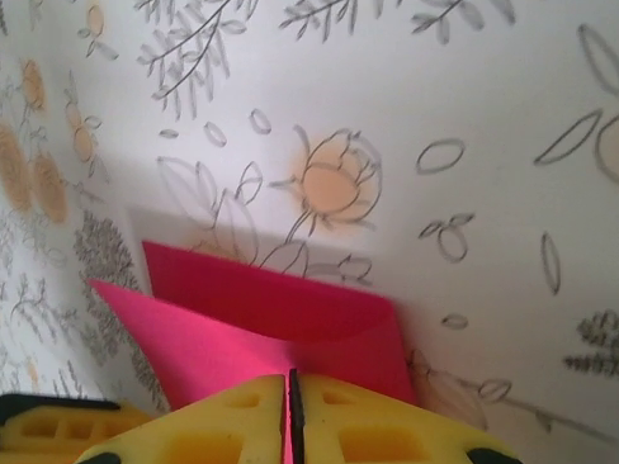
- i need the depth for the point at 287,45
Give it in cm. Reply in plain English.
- From the lens, the point at 287,45 is about 9.0 centimeters away.
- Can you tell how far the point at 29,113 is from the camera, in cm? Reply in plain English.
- Measured from the camera, the point at 29,113 is 18.1 centimeters away.
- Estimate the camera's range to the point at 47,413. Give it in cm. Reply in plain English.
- The point at 47,413 is at a depth of 15.6 centimeters.
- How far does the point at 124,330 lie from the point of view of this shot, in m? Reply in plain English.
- Relative to the camera, the point at 124,330 sits at a depth of 0.175 meters.
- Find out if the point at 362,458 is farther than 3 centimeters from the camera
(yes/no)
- Yes
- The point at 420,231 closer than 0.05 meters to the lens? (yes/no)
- No
